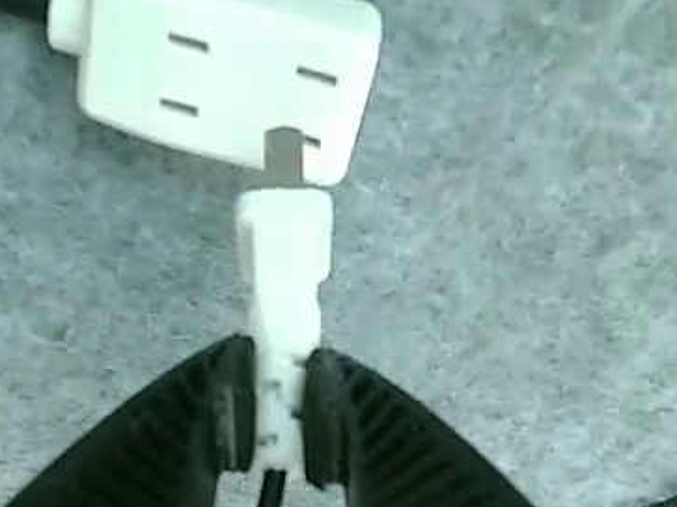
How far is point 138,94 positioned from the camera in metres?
0.14

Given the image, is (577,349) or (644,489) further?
(644,489)

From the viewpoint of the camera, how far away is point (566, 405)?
0.21 metres

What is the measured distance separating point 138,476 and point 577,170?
0.11 meters

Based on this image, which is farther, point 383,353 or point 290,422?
point 383,353

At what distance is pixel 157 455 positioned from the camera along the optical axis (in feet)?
0.33

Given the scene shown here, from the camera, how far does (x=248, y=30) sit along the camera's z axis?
13.5cm

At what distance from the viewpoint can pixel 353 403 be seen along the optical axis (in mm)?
116

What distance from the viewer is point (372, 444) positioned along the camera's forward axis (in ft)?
0.35

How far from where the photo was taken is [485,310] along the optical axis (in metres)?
0.19

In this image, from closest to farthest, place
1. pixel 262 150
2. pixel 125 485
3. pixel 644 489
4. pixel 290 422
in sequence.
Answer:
pixel 125 485 → pixel 290 422 → pixel 262 150 → pixel 644 489

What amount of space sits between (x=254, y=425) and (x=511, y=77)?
0.08 metres

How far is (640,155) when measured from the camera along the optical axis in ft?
0.55

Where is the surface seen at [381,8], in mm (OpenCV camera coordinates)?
(8, -44, 150)

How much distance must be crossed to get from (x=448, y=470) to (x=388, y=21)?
0.09 metres

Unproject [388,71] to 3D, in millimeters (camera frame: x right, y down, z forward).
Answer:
(10, -34, 157)

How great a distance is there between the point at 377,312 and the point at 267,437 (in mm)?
73
